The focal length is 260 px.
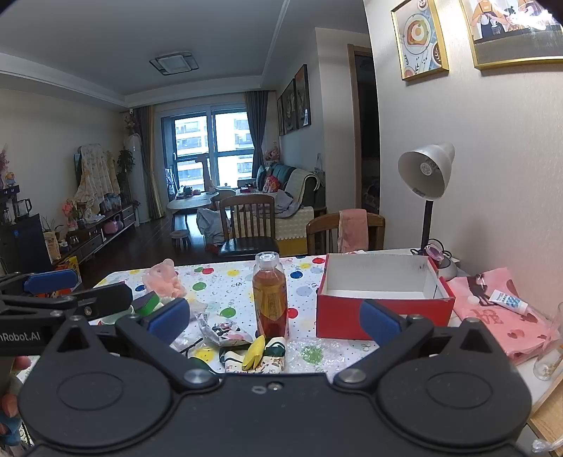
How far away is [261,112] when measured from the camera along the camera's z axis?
14.904 feet

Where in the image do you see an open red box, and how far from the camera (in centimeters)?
(341, 319), 48.2 centimeters

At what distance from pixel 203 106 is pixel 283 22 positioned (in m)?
3.141

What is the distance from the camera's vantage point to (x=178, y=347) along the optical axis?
0.477 m

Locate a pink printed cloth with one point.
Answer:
[500, 316]

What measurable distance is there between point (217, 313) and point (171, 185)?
483.8cm

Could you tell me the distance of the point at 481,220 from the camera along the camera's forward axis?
0.654 meters

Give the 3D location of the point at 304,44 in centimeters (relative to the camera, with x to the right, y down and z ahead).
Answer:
(29.3, -203.3, 215.1)

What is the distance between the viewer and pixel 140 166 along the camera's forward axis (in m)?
4.366

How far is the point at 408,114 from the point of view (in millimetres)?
949

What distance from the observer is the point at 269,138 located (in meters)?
4.743

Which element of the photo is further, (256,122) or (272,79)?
(256,122)

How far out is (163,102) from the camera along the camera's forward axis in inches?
155.77

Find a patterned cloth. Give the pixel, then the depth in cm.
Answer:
(272, 365), 40.6 cm

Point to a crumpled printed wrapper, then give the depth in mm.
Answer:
[225,332], 502 mm

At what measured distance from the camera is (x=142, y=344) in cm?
6.6

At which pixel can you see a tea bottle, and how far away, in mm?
(270,299), 476 mm

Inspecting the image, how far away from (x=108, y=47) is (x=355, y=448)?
11.476ft

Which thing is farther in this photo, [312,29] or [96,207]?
[96,207]

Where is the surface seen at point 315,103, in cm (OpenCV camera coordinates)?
(37.4, -131.9, 226.4)

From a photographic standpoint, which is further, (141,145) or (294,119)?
(141,145)

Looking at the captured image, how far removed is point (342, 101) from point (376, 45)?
1.067 m

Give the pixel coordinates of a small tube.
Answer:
[508,301]
